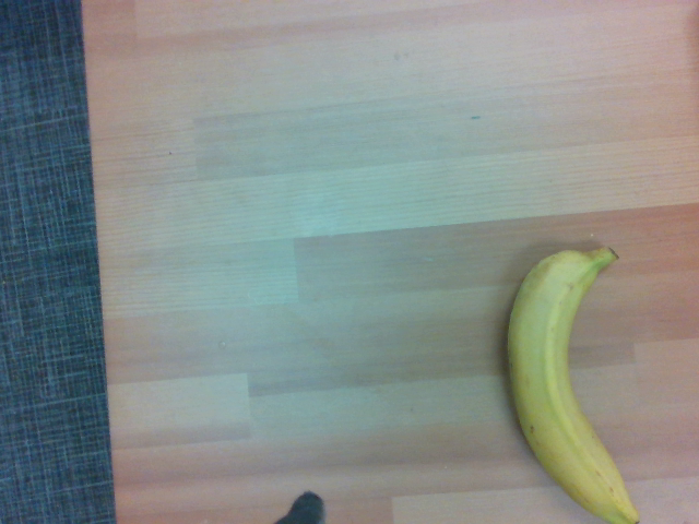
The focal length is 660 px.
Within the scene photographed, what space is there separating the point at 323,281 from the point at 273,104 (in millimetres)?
112

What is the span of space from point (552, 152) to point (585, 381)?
13.8cm

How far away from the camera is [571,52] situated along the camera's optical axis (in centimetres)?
40.2

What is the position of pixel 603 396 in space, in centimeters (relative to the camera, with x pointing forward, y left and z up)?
(39.6, -14.9, -8.4)

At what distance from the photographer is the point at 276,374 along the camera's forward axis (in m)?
0.399

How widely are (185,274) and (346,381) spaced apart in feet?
0.386

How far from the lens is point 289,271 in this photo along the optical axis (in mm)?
401

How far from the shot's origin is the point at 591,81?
1.314 feet

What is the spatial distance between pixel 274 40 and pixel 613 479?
31.7 centimetres

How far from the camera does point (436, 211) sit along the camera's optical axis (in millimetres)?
399

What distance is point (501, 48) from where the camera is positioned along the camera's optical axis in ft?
1.321

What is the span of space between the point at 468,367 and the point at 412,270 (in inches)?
2.63

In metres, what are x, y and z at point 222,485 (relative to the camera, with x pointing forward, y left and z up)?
(0.396, 0.076, -0.137)

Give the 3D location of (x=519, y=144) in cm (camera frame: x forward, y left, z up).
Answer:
(39.9, -10.1, 6.7)

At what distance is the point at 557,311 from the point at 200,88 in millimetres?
247

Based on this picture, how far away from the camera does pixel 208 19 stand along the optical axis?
41.0 centimetres

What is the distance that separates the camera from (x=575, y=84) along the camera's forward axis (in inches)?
15.76

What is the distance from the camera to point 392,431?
0.395 m
